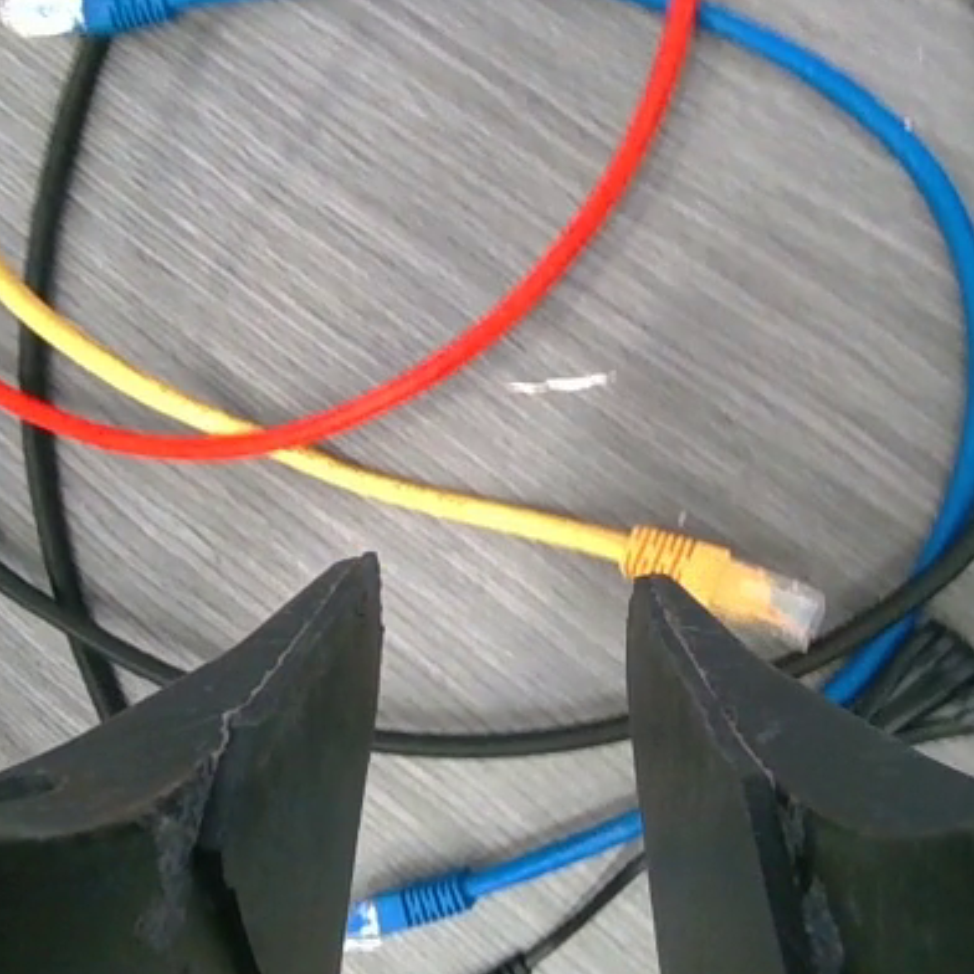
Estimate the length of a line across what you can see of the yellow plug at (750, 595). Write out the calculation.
True span ~ 4.3 cm
Edges: (629, 542), (818, 625)
Span in pixels = sqrt((818 - 629)**2 + (625 - 542)**2) = 206 px
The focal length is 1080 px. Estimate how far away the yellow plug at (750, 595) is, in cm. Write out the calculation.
Distance = focal length * true span / span in pixels = 1080 * 4.3 / 206 = 22.5 cm
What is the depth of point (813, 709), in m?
0.093
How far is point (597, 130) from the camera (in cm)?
25.2
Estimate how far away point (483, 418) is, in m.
0.258
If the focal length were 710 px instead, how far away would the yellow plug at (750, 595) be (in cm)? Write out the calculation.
Distance = focal length * true span / span in pixels = 710 * 4.3 / 206 = 14.8 cm
